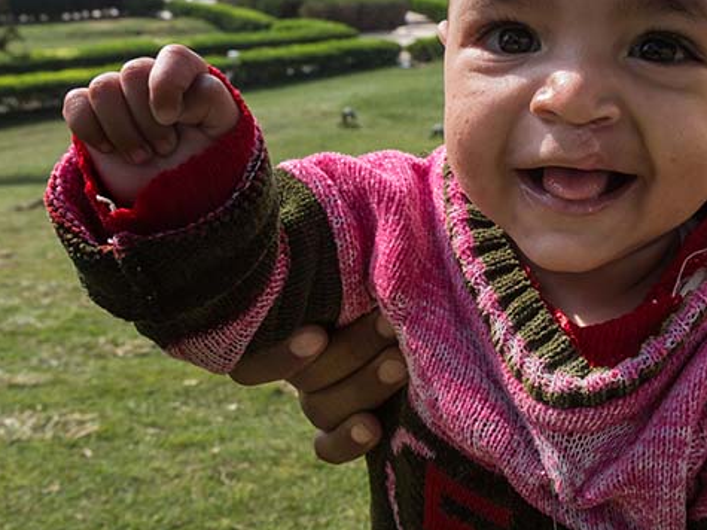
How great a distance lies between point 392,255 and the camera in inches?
56.0

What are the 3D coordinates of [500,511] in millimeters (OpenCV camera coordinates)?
(184, 307, 1327)

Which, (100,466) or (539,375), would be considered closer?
(539,375)

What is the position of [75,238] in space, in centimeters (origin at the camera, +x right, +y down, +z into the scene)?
(-31, -3, 124)

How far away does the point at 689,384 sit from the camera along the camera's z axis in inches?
46.0

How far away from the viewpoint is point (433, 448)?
1409 millimetres

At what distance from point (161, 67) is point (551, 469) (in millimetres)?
628

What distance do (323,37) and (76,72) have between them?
23.1 ft

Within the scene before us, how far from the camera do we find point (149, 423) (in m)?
6.39

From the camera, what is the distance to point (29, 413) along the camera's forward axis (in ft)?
21.5

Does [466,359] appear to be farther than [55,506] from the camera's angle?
No

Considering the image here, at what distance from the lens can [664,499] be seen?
1.17m

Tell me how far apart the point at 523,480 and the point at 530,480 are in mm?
10

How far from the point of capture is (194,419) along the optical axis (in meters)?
6.45

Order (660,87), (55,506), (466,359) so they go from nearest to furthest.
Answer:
(660,87)
(466,359)
(55,506)

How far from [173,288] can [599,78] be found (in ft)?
1.74

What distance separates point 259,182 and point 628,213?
0.42 m

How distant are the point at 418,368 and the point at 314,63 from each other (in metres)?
25.2

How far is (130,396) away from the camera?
22.3 ft

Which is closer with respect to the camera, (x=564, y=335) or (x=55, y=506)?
(x=564, y=335)

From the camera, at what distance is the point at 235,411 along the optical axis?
21.6 feet

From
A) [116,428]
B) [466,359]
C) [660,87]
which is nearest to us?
[660,87]

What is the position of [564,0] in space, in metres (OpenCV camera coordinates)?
(0.23, -0.28, 1.14)
